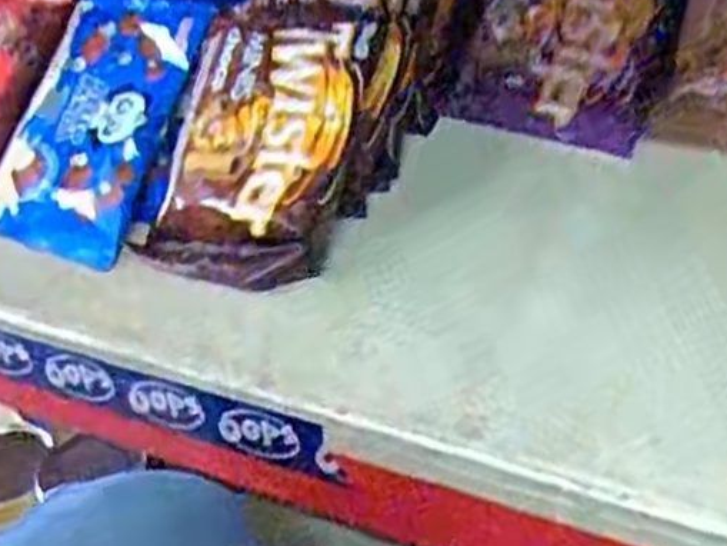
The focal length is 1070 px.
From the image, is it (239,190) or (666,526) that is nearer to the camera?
(666,526)

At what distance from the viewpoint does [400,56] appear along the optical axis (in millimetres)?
539

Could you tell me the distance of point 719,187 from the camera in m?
0.53

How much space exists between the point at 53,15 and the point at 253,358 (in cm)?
24.5

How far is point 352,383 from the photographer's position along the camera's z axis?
1.470ft

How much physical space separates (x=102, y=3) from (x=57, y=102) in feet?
0.20

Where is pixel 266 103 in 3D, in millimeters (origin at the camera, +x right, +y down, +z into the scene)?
(-46, -81, 504)

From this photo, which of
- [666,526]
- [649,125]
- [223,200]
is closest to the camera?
[666,526]

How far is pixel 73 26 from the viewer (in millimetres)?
559

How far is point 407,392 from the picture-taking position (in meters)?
0.45

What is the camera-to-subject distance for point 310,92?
0.51 m

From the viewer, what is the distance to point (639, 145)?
21.83 inches

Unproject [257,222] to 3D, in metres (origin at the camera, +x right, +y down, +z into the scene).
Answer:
(-0.050, -0.024, 0.499)

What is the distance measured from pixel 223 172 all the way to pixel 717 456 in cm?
24.9

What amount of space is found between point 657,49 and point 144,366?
299 mm

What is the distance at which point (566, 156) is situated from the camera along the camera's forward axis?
550 mm

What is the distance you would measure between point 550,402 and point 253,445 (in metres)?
0.13

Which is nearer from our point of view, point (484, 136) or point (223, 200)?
point (223, 200)

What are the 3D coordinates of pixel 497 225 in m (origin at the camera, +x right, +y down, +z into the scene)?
(0.064, -0.023, 0.516)

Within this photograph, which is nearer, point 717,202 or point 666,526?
point 666,526

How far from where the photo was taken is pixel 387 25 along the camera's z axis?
0.53 meters

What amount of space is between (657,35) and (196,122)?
23.4 cm

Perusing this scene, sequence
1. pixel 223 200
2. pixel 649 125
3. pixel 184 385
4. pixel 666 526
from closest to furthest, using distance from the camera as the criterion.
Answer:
pixel 666 526
pixel 184 385
pixel 223 200
pixel 649 125
